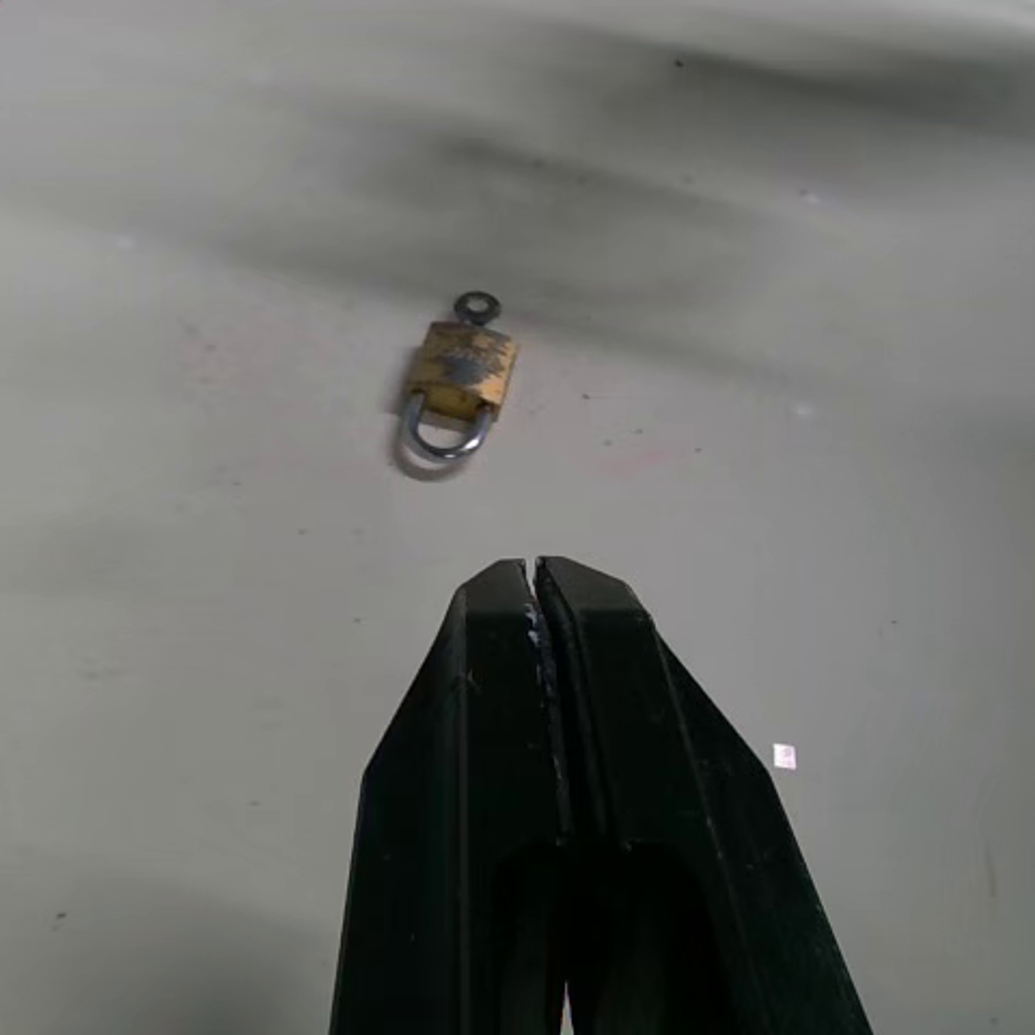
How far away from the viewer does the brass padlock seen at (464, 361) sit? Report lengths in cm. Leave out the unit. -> 20.3
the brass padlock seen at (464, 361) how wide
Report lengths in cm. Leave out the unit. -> 2.4
